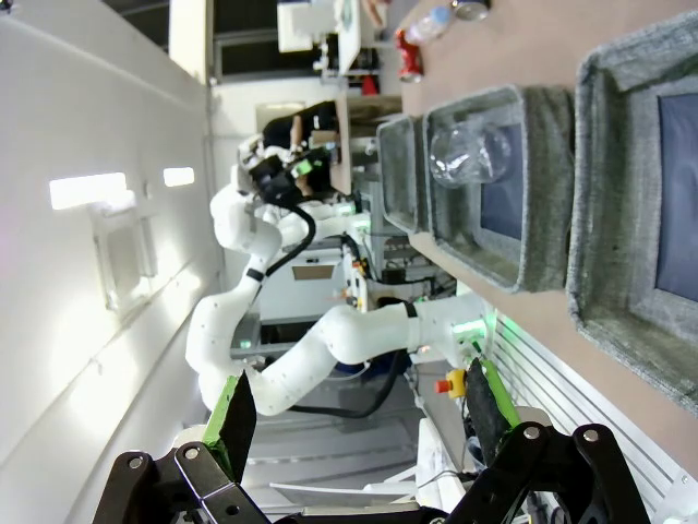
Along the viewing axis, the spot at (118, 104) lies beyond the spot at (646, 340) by 2.53 m.
